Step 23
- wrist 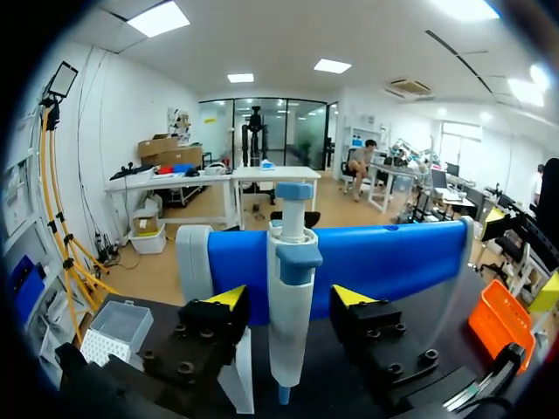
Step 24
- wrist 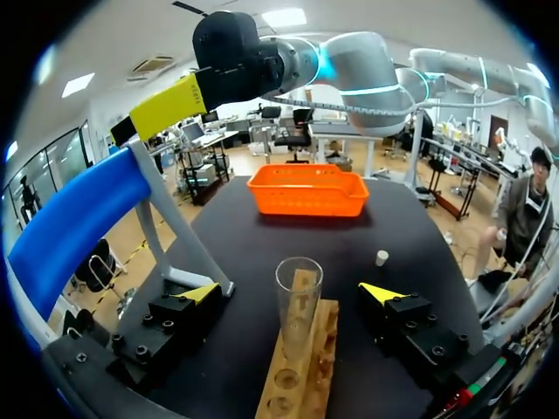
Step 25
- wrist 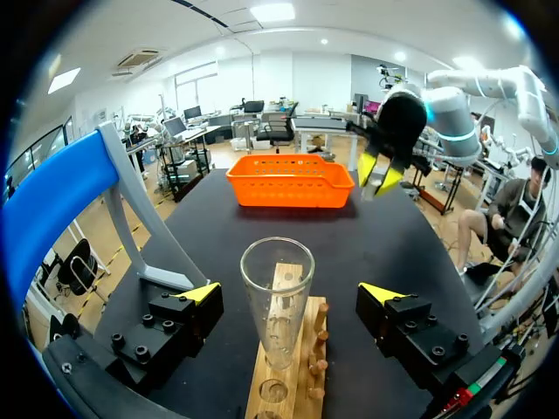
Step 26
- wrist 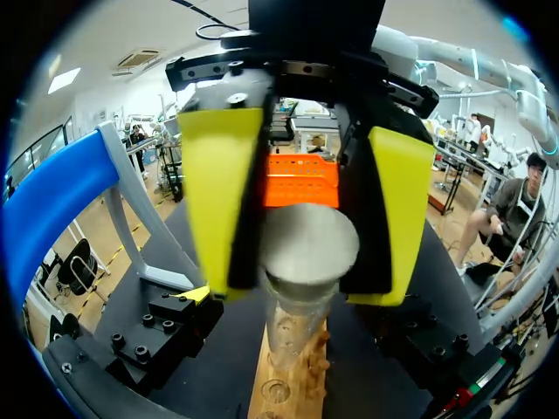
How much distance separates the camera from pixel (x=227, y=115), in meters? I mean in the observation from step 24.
about 4.78 metres
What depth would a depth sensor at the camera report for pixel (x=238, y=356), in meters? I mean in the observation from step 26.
about 0.18 metres
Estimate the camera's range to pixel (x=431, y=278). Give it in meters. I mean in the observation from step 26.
about 0.26 metres
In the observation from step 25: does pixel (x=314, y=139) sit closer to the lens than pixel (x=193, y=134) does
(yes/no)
no
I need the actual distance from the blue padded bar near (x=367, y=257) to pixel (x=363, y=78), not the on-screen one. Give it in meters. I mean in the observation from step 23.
about 4.38 metres
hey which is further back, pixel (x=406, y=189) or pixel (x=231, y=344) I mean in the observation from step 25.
pixel (x=406, y=189)
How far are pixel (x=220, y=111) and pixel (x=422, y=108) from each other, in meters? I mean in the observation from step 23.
about 6.03 metres
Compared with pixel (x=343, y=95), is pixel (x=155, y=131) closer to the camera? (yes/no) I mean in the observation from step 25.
yes
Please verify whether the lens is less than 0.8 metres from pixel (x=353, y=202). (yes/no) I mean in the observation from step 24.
yes
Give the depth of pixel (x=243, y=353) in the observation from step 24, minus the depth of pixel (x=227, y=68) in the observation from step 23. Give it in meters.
-2.53 metres
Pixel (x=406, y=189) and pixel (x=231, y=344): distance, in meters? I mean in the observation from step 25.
about 2.41 metres
